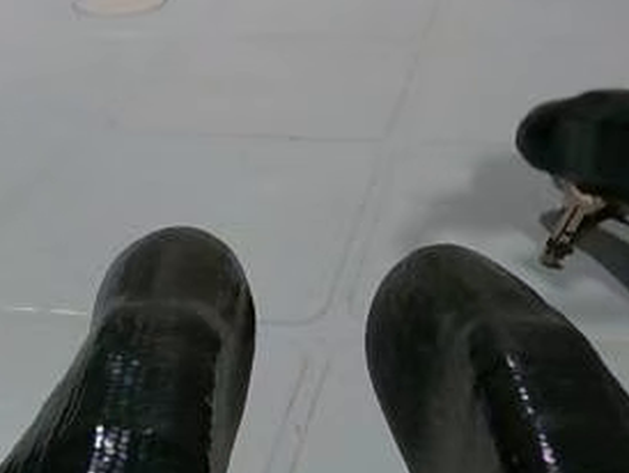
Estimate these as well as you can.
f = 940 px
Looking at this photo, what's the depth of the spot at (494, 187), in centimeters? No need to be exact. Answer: 30 cm
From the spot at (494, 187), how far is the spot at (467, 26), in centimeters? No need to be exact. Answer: 17 cm
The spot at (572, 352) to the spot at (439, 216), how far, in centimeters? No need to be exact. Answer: 21 cm
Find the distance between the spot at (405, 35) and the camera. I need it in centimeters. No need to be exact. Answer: 43 cm
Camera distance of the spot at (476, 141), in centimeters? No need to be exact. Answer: 33 cm
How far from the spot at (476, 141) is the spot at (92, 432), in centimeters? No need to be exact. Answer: 28 cm
